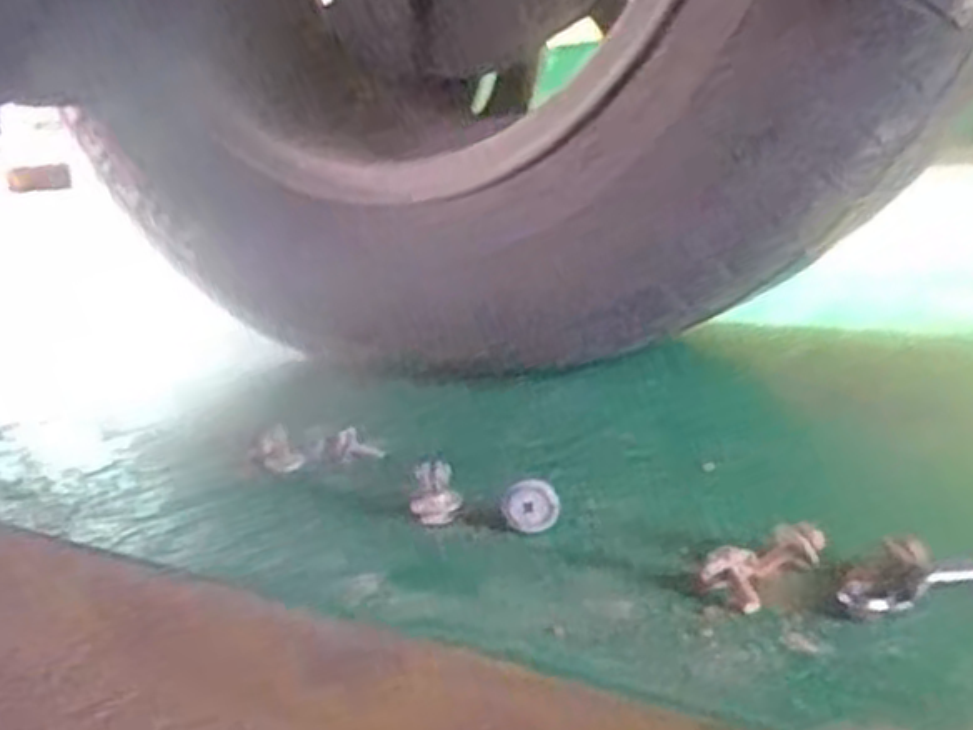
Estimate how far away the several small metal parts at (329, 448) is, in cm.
55.2
